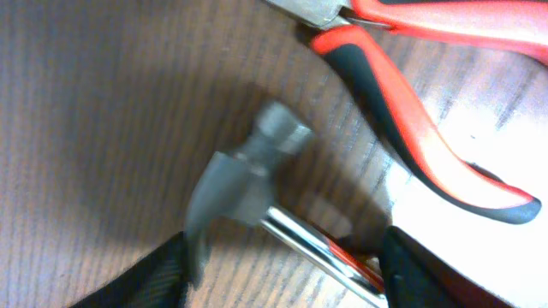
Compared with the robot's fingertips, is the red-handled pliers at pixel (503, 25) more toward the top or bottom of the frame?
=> The red-handled pliers at pixel (503, 25) is closer to the top edge than the robot's fingertips.
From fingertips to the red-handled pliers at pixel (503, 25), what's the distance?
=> Measured at the fingertips, my distance to the red-handled pliers at pixel (503, 25) is 9.1 cm.
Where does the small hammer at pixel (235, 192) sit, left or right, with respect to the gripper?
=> To grasp the small hammer at pixel (235, 192), the jaws have to slide left.
